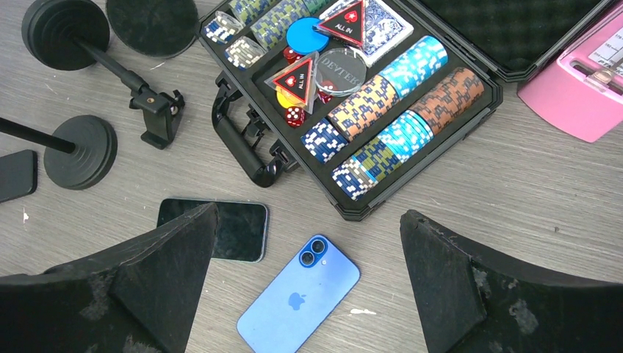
From where the picture was taken, the pink box at x=574, y=96 is about 311 millimeters away.
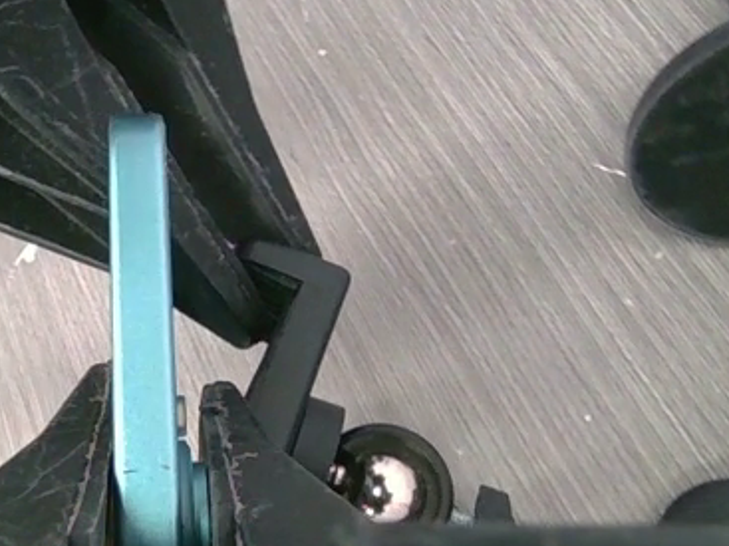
From where the picture was taken, the spot at x=235, y=223 is about 178 millimeters away.
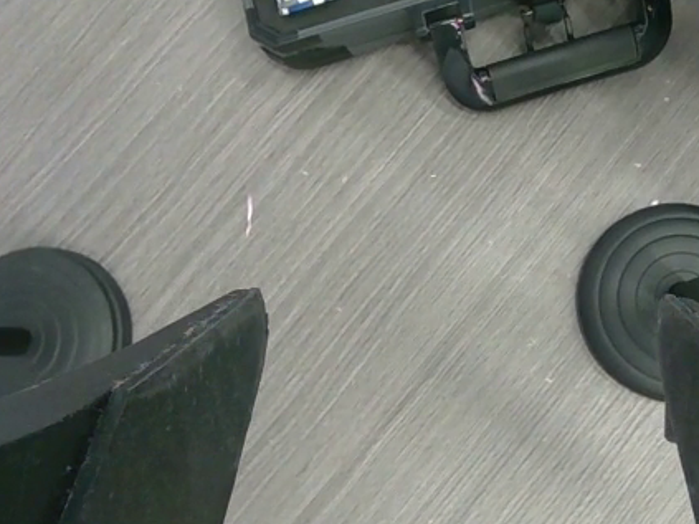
From where the picture was taken, the spot at x=610, y=134 is about 407 millimeters away.
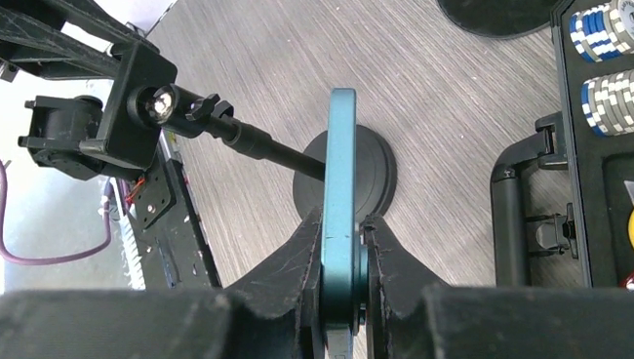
From where the picture was taken, the spot at x=430, y=19 is about 399 millimeters away.
